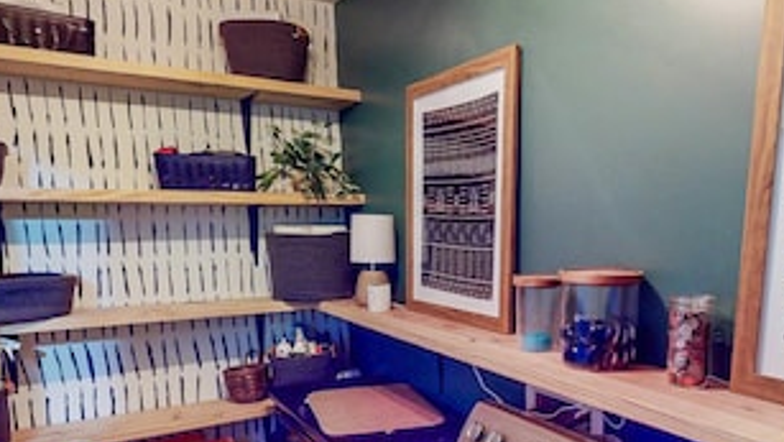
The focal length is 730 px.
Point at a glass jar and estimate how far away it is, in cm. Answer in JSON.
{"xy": [601, 318], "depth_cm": 136.2}
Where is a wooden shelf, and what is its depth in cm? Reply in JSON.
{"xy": [72, 65], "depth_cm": 200.3}
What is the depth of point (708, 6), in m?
1.250
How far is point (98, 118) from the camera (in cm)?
225.5
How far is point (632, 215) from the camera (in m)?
1.411
